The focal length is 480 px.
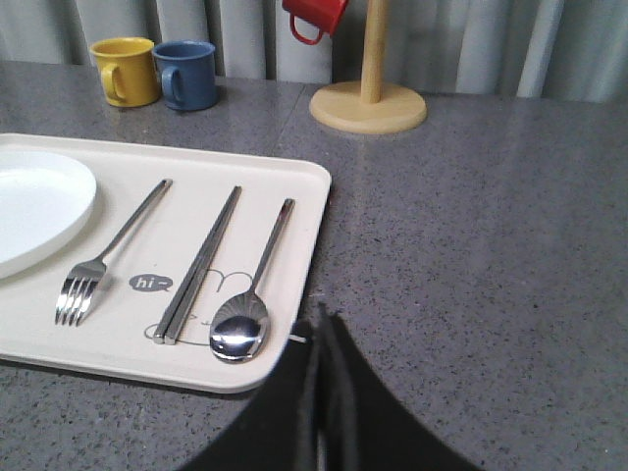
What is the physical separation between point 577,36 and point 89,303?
0.648 m

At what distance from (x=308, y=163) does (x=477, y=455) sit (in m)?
0.301

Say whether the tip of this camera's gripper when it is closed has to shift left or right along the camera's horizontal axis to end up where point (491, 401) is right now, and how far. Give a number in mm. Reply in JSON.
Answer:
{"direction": "right", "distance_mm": 100}

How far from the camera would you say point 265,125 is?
0.583m

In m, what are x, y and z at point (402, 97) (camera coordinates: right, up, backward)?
(0.119, 0.164, -0.627)

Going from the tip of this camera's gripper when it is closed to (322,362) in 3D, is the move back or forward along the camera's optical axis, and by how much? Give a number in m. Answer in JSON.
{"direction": "back", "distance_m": 0.026}

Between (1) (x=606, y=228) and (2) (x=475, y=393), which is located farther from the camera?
(1) (x=606, y=228)

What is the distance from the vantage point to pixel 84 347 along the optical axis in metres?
0.306

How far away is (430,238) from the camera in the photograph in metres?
0.404

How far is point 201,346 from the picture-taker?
0.308m

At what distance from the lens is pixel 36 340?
1.019 feet

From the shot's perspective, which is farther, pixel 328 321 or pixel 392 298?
pixel 392 298

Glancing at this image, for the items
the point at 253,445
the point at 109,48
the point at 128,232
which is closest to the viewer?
the point at 253,445

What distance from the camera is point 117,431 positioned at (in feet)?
0.863

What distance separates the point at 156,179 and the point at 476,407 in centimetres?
34.6

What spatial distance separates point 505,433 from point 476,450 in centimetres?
2.1

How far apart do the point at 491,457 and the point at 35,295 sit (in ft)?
1.013

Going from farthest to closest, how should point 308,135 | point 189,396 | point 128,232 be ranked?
point 308,135 → point 128,232 → point 189,396

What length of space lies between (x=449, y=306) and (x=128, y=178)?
12.65 inches

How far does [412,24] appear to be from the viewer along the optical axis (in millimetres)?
658

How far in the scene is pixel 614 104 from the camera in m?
0.648

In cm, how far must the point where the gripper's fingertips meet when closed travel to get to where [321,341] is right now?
1.9

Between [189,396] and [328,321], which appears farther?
[189,396]

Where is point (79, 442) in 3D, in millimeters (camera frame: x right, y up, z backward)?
(-122, -115, -258)

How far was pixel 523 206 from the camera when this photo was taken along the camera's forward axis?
44.6 centimetres

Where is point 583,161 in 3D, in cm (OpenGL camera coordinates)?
(29.0, 6.7, -51.9)

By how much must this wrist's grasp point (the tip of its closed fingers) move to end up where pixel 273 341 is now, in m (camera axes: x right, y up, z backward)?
(-0.027, -0.044, -0.196)
